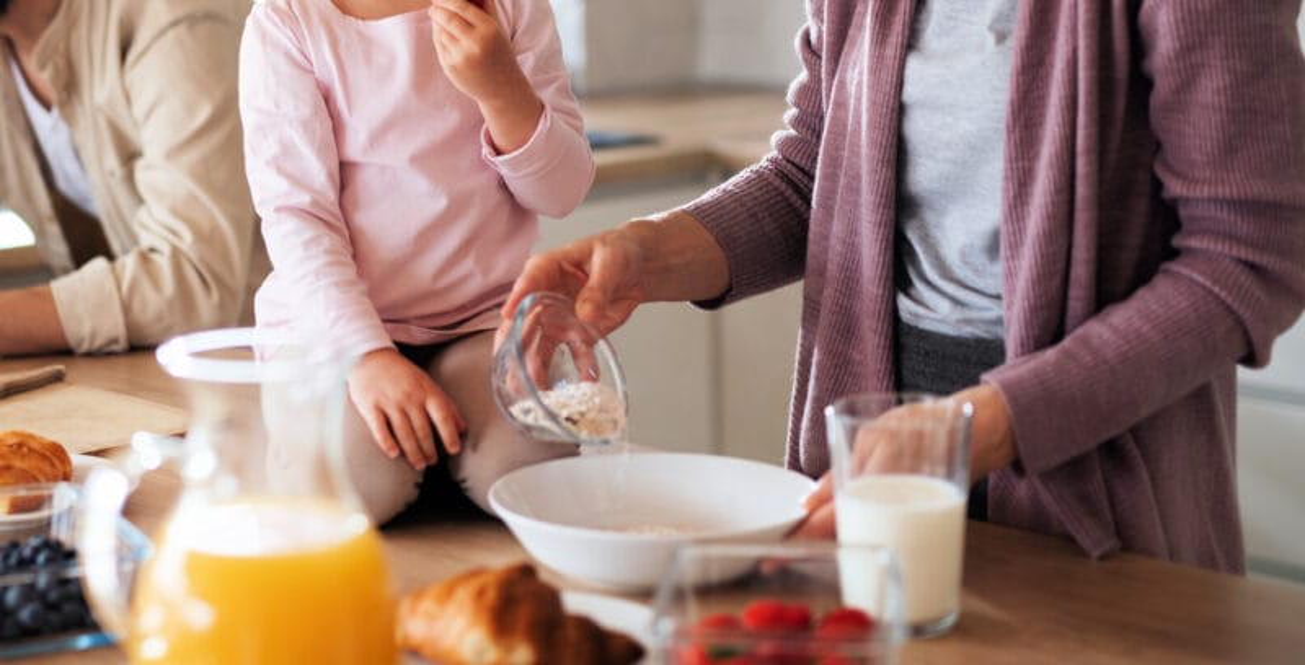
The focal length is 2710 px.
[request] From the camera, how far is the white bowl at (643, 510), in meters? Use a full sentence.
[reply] In camera coordinates, the white bowl at (643, 510) has a depth of 1.859 meters.
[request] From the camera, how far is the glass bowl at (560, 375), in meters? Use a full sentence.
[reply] In camera coordinates, the glass bowl at (560, 375) has a depth of 1.841 meters.
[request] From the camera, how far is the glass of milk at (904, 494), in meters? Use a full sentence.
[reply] In camera coordinates, the glass of milk at (904, 494) has a depth of 1.660 meters.
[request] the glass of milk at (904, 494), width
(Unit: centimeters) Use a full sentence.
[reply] The span of the glass of milk at (904, 494) from edge to edge is 8.2 centimeters.
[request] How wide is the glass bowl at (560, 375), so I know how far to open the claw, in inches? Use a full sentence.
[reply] From the image, the width of the glass bowl at (560, 375) is estimated at 4.3 inches.
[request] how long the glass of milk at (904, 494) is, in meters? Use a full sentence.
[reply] The real-world length of the glass of milk at (904, 494) comes to approximately 0.151 meters.
